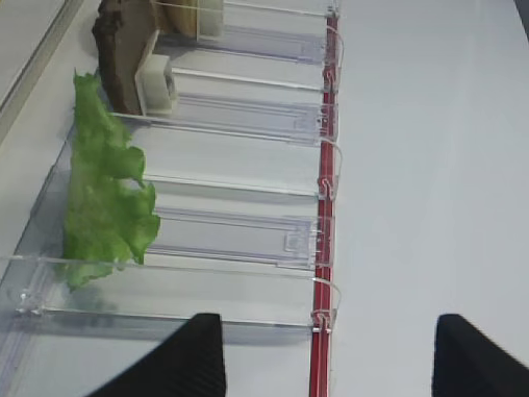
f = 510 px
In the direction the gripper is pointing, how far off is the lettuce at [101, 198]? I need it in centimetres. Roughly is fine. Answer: 15
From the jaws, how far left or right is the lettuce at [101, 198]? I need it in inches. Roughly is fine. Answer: 5 to the left
